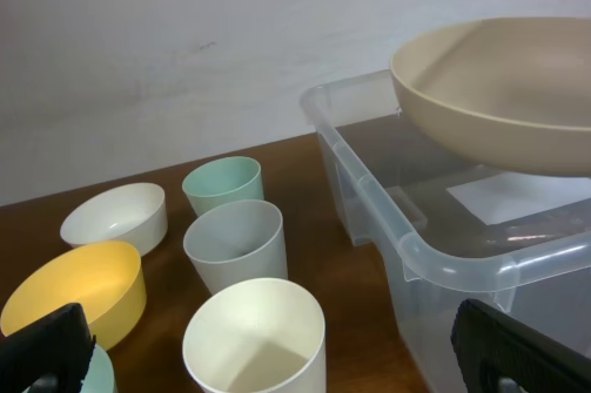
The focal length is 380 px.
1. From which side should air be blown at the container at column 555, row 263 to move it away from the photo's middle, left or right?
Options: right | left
left
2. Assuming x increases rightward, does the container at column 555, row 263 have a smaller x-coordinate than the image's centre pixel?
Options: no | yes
no
